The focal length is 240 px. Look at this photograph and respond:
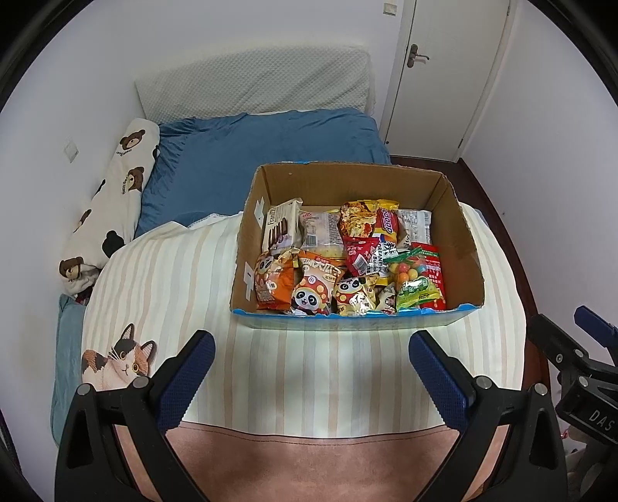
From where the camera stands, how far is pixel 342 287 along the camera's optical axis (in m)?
0.346

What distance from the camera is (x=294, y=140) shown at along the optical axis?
3.629 ft

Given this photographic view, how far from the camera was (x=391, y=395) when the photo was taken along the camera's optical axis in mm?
296

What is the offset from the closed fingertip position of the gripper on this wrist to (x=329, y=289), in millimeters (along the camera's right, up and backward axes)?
(28, -6, -211)

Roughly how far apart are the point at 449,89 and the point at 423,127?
0.433 meters

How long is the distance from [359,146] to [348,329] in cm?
100.3

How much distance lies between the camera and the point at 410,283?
32.3 cm

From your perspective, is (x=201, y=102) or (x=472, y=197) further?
(x=472, y=197)

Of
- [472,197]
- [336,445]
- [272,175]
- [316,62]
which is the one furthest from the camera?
[472,197]

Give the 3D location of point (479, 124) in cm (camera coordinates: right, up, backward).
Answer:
(152.9, 123.9, -146.5)

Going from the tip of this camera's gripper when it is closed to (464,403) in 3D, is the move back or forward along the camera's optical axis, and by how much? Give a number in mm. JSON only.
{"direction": "back", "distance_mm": 75}

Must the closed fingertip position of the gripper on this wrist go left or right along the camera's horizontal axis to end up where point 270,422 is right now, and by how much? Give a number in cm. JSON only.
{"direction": "left", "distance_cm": 5.7}

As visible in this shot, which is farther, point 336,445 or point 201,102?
point 201,102

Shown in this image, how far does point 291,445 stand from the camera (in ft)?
0.892

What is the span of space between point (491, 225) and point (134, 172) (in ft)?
8.080

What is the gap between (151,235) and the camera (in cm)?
44.0

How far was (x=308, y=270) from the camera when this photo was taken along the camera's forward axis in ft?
1.123

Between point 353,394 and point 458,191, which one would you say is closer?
point 353,394

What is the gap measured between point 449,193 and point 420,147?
73.73 inches

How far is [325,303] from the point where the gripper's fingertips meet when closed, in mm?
210

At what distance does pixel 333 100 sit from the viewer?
1.263m

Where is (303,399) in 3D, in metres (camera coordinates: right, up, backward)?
(-0.009, -0.198, -0.300)

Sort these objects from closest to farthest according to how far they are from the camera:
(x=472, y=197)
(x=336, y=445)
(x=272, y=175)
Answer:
(x=336, y=445)
(x=272, y=175)
(x=472, y=197)

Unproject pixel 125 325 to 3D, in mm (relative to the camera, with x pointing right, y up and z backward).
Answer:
(-338, -117, -327)

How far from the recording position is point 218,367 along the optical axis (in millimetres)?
317

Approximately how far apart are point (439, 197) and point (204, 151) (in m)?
1.128

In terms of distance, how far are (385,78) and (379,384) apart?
173.3 cm
